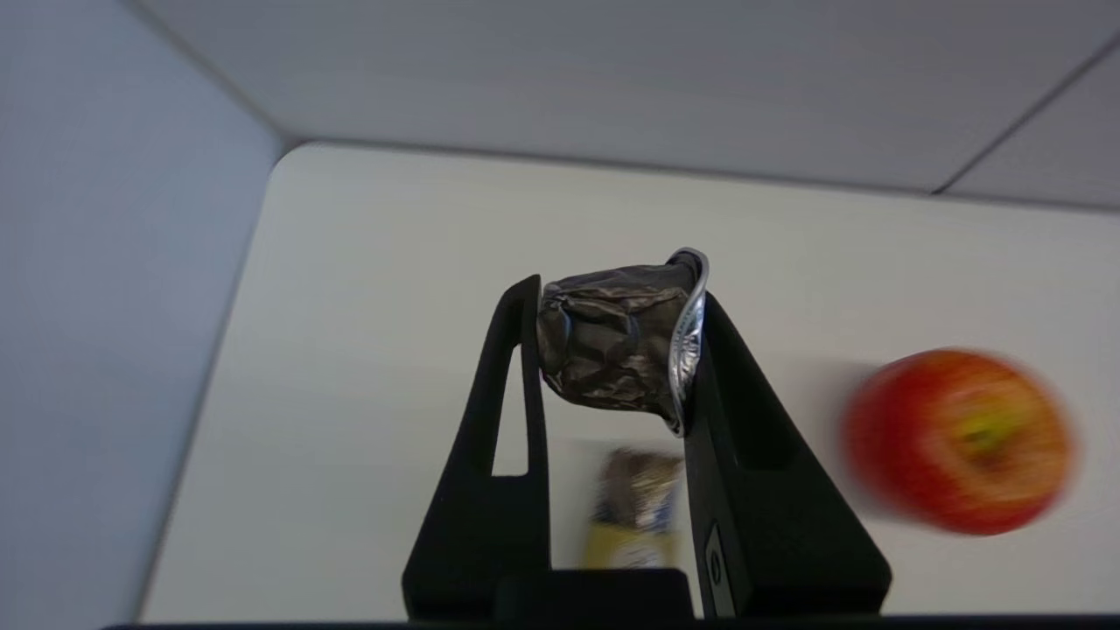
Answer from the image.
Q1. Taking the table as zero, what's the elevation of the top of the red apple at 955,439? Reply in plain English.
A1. The top of the red apple at 955,439 is 2.9 inches above the table.

